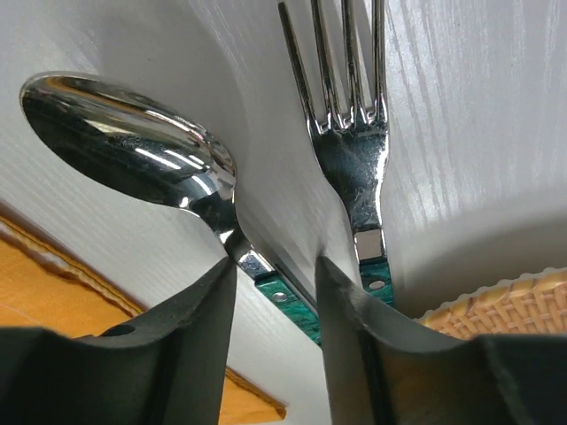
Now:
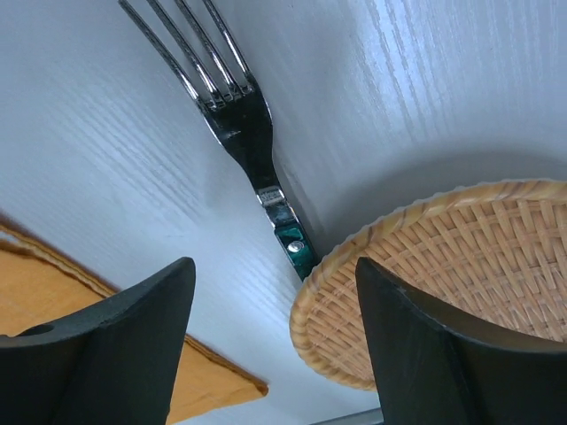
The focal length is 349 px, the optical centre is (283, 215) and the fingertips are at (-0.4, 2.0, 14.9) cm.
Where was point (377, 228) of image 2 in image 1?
[479, 300]
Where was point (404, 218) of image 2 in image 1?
[510, 292]
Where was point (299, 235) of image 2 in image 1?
[387, 275]
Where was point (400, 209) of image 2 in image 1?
[506, 282]
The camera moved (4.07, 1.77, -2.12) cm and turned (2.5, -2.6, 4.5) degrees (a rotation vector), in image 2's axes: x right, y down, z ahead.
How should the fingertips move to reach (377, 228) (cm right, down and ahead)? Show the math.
Match in image 1: (479, 300)
Lens distortion: small
Corrected for the turn = (479, 300) rotated by (-2.5, 2.6, -4.5) degrees = (510, 302)
Parallax in x = 510 − 377 = 133 px
Pixels from centre = 510 − 283 = 227 px
Depth = (focal length × move right − pixels from centre × move ahead) / parallax = (349 × 4.07 − 227 × (-2.12)) / 133 = (1420.43 − (-481.24)) / 133 = 1901.67 / 133 = 14.3 cm
Right of the camera = (x − centre x) × depth / focal length = (377 − 283) × 14.3 / 349 = 3.9 cm
Down from the camera = (y − centre y) × depth / focal length = (228 − 215) × 14.3 / 349 = 0.5 cm
From the fingertips = (right, down, depth) − fingertips = (3.9, 0.5, 14.3) − (-0.4, 2.0, 14.9) = (4.3, -1.5, -0.6) cm
Between the fingers? maybe
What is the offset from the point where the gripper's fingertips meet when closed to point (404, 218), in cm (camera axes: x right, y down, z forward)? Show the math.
Match in image 1: (510, 292)
Lens distortion: small
Corrected for the turn = (510, 292) rotated by (-2.5, 2.6, -4.5) degrees = (542, 291)
Parallax in x = 542 − 404 = 138 px
Pixels from centre = 542 − 283 = 259 px
Depth = (focal length × move right − pixels from centre × move ahead) / parallax = (349 × 4.07 − 259 × (-2.12)) / 138 = (1420.43 − (-549.08)) / 138 = 1969.51 / 138 = 14.3 cm
Right of the camera = (x − centre x) × depth / focal length = (404 − 283) × 14.3 / 349 = 5.0 cm
Down from the camera = (y − centre y) × depth / focal length = (218 − 215) × 14.3 / 349 = 0.1 cm
From the fingertips = (right, down, depth) − fingertips = (5.0, 0.1, 14.3) − (-0.4, 2.0, 14.9) = (5.4, -1.9, -0.6) cm
Between the fingers? no
